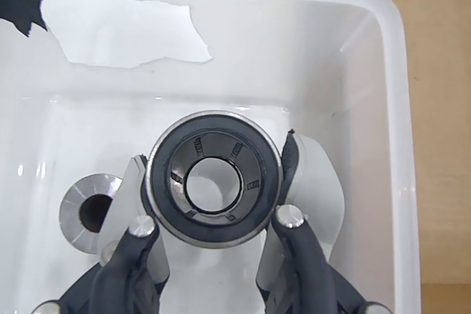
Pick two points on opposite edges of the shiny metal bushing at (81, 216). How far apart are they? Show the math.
True size ≈ 3.5 cm
Edge pixels: (72, 245), (97, 173)
Size in pixels = √((97 - 72)² + (245 - 173)²) = 76 px
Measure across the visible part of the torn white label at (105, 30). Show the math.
True size ≈ 7.2 cm
Edge pixels: (47, 26), (202, 38)
Size in pixels = √((202 - 47)² + (38 - 26)²) = 155 px
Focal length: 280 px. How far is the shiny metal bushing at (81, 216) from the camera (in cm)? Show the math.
Distance from the camera = focal length × true size / size in pixels = 280 × 3.5 / 76 = 12.9 cm
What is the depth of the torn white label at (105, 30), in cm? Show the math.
Distance from the camera = focal length × true size / size in pixels = 280 × 7.2 / 155 = 13.0 cm
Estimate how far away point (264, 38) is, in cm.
12.9
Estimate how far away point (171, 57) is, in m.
0.149
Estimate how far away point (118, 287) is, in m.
0.069
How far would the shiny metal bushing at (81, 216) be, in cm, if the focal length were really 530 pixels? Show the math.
Distance from the camera = focal length × true size / size in pixels = 530 × 3.5 / 76 = 24.4 cm
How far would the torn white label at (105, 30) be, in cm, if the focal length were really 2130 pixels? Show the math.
Distance from the camera = focal length × true size / size in pixels = 2130 × 7.2 / 155 = 98.9 cm
